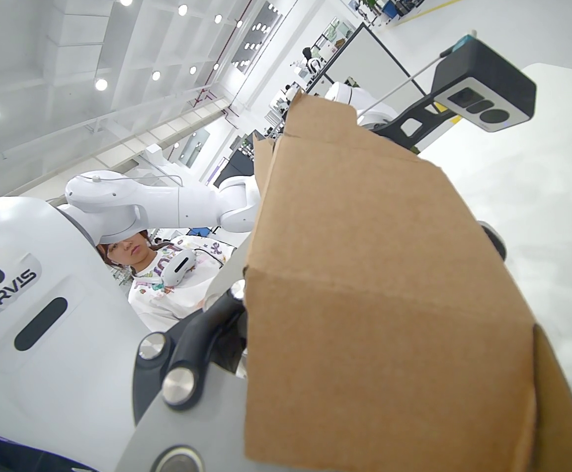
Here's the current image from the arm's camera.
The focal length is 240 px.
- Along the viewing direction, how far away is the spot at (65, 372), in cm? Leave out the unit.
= 27.8
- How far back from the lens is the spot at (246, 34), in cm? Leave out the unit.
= 506.5
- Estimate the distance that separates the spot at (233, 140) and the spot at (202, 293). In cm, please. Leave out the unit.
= 515.9
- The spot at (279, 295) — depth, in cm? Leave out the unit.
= 5.7
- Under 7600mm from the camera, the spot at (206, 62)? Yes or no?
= yes
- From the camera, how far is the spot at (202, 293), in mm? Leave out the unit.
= 868
